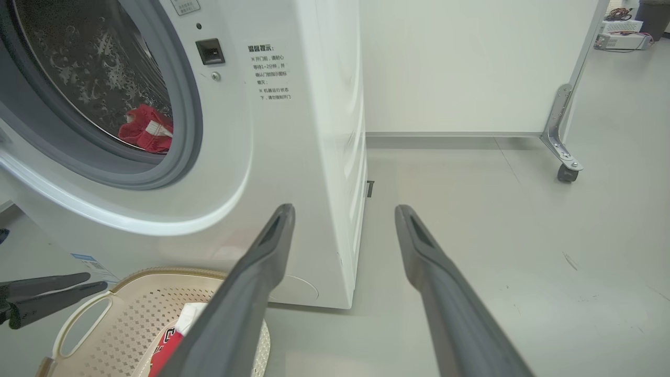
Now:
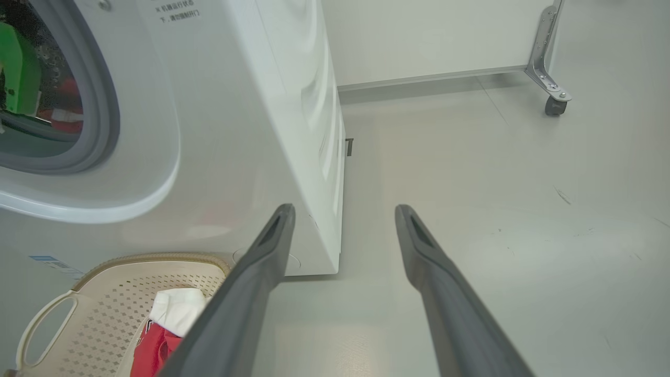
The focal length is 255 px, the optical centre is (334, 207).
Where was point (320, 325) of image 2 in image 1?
[330, 356]
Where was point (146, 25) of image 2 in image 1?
[246, 98]
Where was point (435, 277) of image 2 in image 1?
on the gripper
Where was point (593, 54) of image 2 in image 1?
[607, 127]
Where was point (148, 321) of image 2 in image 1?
[168, 331]
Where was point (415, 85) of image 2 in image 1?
[436, 137]
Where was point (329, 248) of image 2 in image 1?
[346, 283]
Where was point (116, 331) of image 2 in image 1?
[138, 336]
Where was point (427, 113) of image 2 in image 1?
[446, 166]
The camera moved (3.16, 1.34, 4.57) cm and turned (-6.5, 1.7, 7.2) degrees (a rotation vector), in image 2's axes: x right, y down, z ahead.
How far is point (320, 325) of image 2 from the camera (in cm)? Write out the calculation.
In image 1: (330, 356)
Lens distortion: small
Corrected for the turn = (330, 356) rotated by (6.5, -1.7, -7.2) degrees = (339, 319)
Shift in x = 339 - 320 = 19 px
Pixels from centre = 339 - 334 = 5 px
Depth = (focal length · move right - pixels from centre · move ahead) / shift = (255 · 3.16 - 5 · 4.57) / 19 = (805.8 - 22.85) / 19 = 782.95 / 19 = 41.2 cm
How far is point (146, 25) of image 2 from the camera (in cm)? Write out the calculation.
In image 1: (246, 98)
Lens distortion: too large to triangulate
Estimated depth ≈ 17.2 cm
